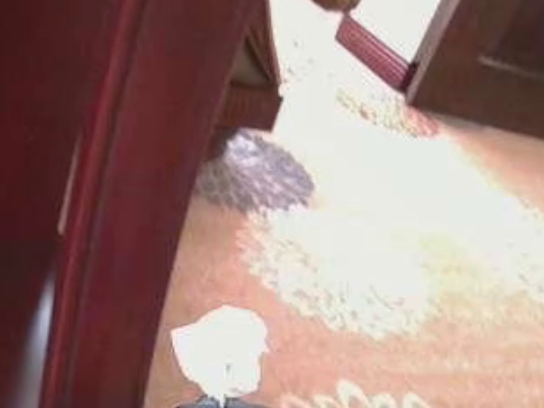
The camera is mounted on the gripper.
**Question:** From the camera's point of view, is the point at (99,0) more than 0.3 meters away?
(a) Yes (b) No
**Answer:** a

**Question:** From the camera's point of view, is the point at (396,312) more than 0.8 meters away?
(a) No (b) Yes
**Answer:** b

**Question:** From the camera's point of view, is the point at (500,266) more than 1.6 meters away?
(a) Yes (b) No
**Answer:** b

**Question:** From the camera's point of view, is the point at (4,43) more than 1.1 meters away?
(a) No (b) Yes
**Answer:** a

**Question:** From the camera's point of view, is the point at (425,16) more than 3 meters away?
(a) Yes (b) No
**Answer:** b

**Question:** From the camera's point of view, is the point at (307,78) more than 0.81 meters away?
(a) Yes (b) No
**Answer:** a

